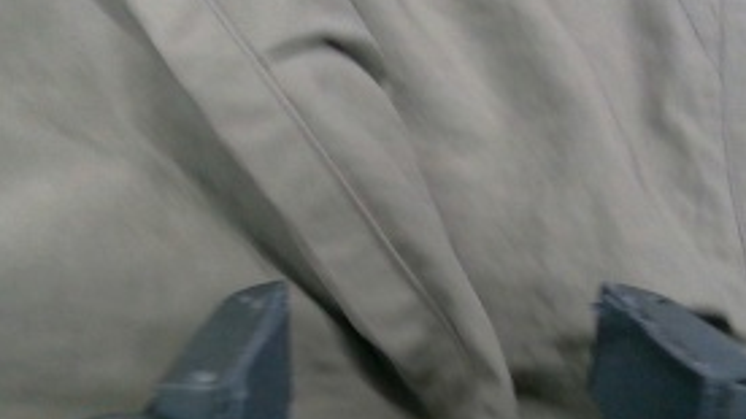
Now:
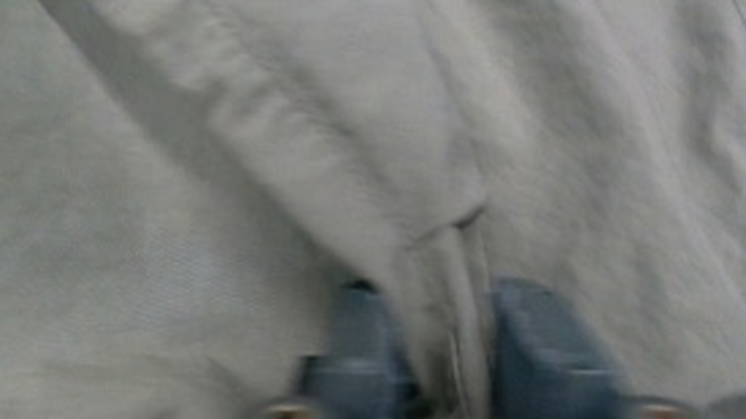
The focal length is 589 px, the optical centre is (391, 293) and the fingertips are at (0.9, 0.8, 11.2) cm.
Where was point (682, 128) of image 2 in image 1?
[638, 108]
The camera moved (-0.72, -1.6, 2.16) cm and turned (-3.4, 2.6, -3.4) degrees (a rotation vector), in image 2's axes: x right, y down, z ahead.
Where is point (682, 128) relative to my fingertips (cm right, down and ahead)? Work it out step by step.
In image 1: (638, 108)
Lens distortion: small
With the camera's turn undone = (638, 108) rotated by (3.4, -2.6, 3.4) degrees = (623, 87)
Disparity in x = 623 - 682 = -59 px
Pixels from centre = 623 - 391 = 232 px
Depth = (focal length * move right - pixels from centre * move ahead) / disparity = (589 * (-0.72) - 232 * 2.16) / (-59) = (-424.08 - 501.12) / (-59) = -925.2 / (-59) = 15.7 cm
Right of the camera = (x - centre x) * depth / focal length = (682 - 391) * 15.7 / 589 = 7.8 cm
Down from the camera = (y - centre y) * depth / focal length = (128 - 293) * 15.7 / 589 = -4.4 cm
From the fingertips = (right, down, depth) - fingertips = (7.8, -4.4, 15.7) - (0.9, 0.8, 11.2) = (6.9, -5.2, 4.5) cm
Between the fingers? no
